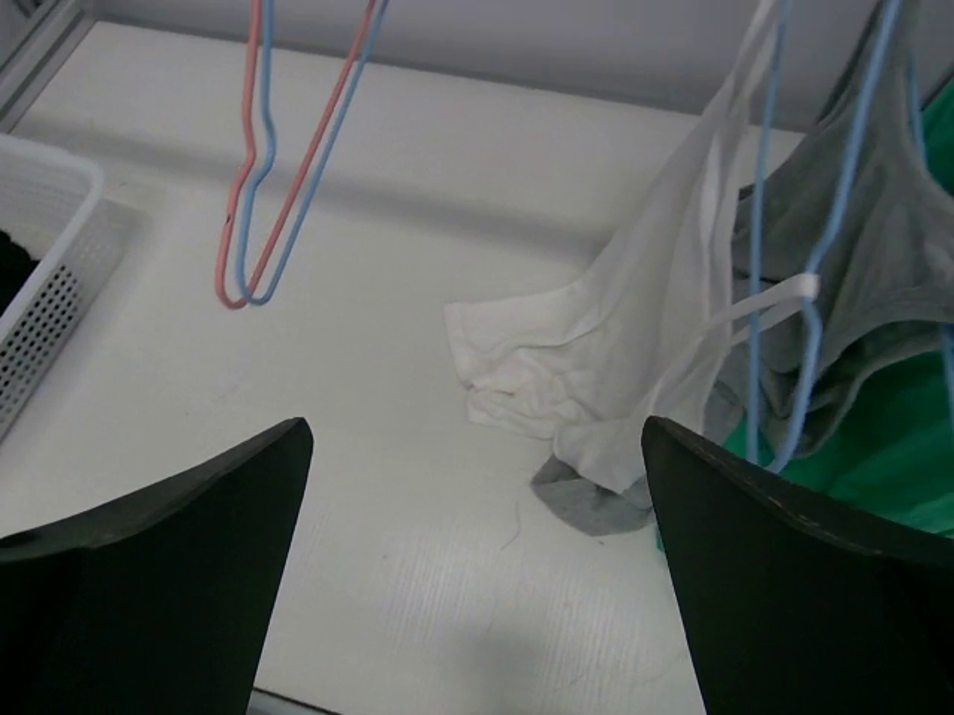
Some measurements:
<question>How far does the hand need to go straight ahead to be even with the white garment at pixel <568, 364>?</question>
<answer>0.284 m</answer>
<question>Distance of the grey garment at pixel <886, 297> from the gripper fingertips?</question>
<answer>0.250 m</answer>
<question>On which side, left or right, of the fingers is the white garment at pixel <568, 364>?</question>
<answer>Right</answer>
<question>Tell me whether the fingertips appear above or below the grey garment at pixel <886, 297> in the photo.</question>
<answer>Below</answer>
